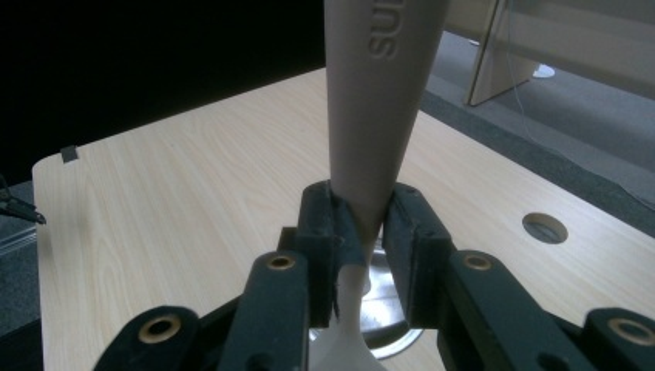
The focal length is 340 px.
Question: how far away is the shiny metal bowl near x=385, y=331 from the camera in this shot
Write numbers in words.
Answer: thirty-two centimetres

